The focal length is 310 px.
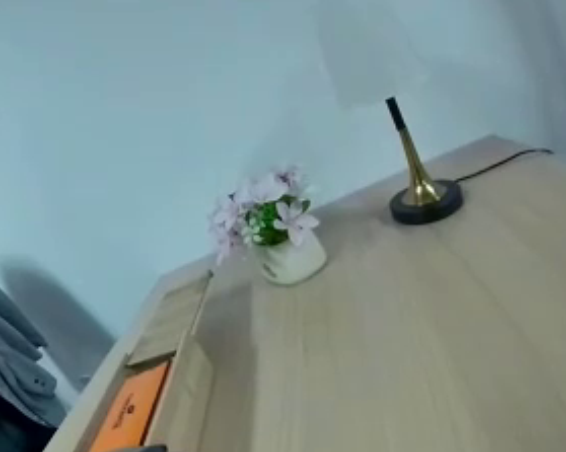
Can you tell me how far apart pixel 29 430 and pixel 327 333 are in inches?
43.55

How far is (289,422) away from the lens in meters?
0.284

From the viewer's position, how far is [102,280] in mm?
919

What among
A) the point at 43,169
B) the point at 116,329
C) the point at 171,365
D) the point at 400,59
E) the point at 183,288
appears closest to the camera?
the point at 171,365

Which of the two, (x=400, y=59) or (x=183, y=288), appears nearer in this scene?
(x=400, y=59)

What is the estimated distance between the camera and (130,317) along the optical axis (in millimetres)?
963

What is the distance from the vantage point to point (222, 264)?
77.0cm

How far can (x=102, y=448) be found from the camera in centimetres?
21.8

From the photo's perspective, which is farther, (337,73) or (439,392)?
(337,73)

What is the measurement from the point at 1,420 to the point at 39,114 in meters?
1.083

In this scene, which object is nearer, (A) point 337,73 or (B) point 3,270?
(A) point 337,73

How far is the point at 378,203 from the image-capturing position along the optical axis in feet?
2.212

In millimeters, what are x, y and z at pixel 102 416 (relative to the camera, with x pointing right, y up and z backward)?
(-201, -223, -268)

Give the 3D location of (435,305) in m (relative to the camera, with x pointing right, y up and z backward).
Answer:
(0.182, -0.084, -0.361)

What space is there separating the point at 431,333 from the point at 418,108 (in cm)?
58.0

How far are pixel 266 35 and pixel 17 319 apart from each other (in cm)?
124.6

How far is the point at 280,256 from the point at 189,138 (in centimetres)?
43.6

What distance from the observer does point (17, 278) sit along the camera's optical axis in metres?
0.928

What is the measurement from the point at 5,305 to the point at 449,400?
1.310 metres

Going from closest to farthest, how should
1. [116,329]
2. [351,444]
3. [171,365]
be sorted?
[351,444], [171,365], [116,329]

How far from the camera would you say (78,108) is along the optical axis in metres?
0.734

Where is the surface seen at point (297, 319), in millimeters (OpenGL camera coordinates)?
(25, -133, -444)

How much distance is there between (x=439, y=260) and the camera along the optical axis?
43.0 centimetres
